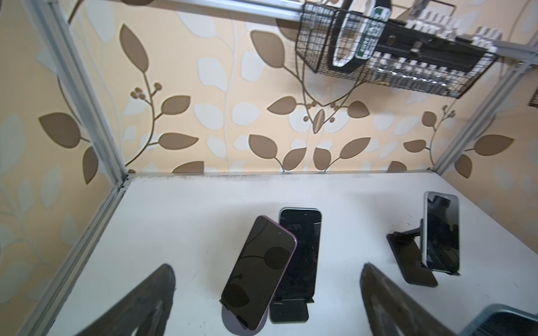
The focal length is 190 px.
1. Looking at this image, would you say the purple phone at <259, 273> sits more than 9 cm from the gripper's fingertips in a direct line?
yes
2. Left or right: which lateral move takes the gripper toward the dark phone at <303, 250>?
right
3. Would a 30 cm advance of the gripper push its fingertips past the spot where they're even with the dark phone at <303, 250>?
yes
